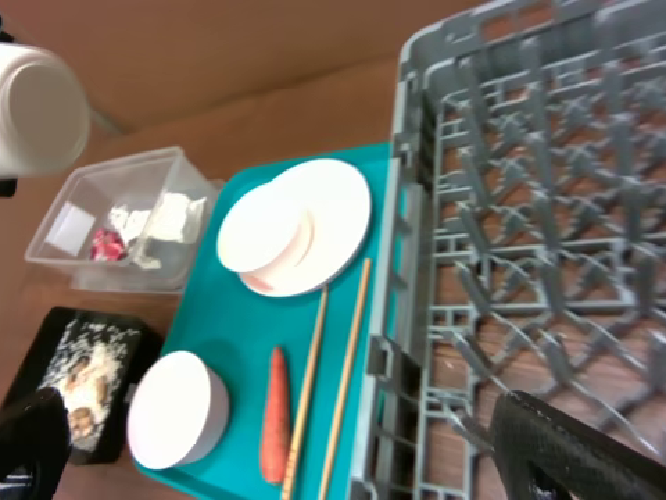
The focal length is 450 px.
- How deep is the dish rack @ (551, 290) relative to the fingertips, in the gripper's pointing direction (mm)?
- About 204 millimeters along the axis.
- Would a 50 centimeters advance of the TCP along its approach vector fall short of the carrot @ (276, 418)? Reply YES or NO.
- NO.
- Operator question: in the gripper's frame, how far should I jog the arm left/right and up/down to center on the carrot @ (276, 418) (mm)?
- To center the carrot @ (276, 418) on the tool axis, the gripper moves 5 millimeters to the left and 250 millimeters down.
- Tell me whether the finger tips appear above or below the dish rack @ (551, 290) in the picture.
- The finger tips appear below the dish rack @ (551, 290) in the picture.
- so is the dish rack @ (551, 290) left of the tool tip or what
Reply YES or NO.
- NO.
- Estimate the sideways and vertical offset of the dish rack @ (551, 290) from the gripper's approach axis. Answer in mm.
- The gripper should go 190 millimeters to the right and 87 millimeters down.
